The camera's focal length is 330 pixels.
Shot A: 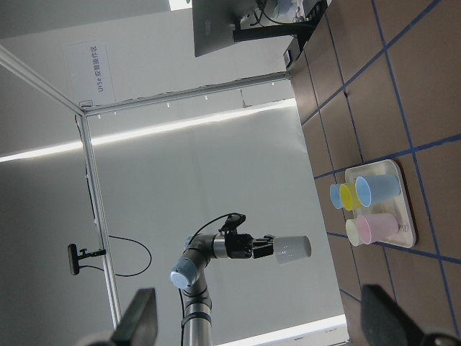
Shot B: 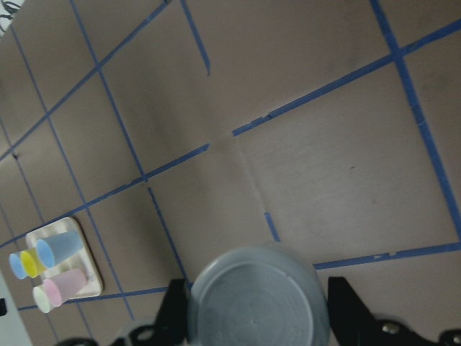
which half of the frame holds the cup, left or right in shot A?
right

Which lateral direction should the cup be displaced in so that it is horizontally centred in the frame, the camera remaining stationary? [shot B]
right

